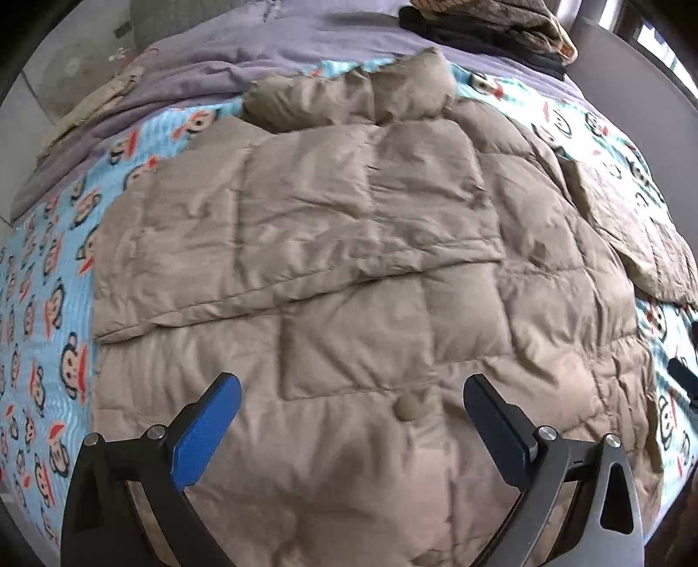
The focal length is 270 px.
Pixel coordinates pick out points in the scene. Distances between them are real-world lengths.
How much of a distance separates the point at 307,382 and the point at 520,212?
205 millimetres

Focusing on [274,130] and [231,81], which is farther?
[231,81]

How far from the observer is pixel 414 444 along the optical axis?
126mm

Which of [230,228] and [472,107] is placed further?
[472,107]

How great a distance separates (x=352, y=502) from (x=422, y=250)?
15.4 centimetres

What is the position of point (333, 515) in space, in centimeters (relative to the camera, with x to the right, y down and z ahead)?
(-0.9, 11.6, 10.9)

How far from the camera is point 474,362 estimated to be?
0.143m

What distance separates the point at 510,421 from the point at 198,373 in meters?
0.167

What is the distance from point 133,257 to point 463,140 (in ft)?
0.973

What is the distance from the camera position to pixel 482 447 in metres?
0.124

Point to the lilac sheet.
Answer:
[261, 57]

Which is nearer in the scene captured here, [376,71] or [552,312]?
[552,312]

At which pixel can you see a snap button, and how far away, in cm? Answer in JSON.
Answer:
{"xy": [409, 408], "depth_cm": 13.5}

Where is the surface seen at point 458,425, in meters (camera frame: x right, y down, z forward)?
(0.060, 0.071, 0.130)

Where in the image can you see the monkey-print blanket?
(47,305)

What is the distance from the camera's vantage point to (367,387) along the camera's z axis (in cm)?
14.1

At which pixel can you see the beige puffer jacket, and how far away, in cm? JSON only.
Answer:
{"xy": [371, 244], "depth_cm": 16.6}

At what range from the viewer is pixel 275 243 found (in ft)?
0.550

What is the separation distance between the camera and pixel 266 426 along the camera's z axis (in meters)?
0.131

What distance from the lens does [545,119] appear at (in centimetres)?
28.3

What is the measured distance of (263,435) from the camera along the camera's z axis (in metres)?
0.129
